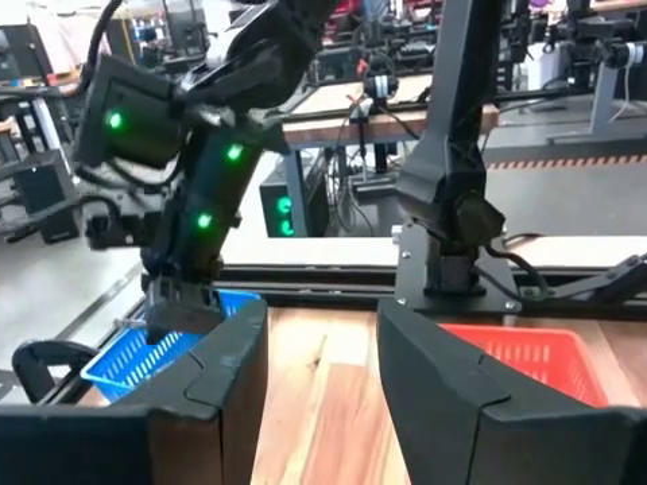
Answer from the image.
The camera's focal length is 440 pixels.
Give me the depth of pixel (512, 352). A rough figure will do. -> 15 inches
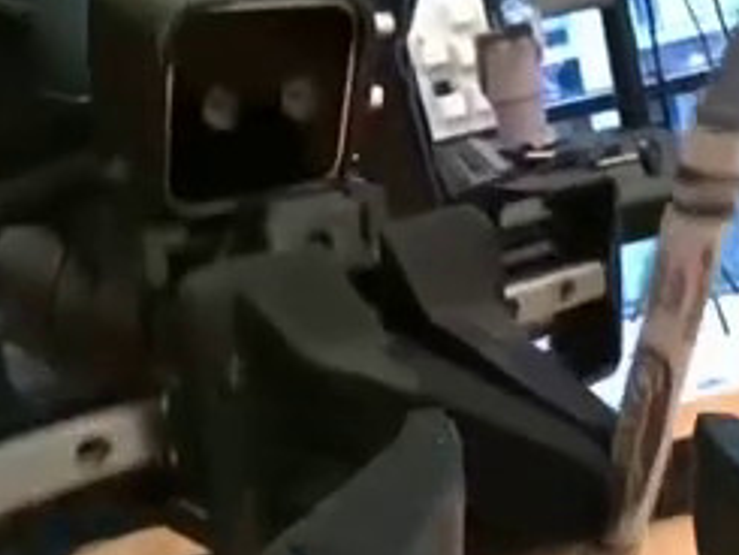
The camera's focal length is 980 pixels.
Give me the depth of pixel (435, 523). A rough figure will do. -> 3 inches
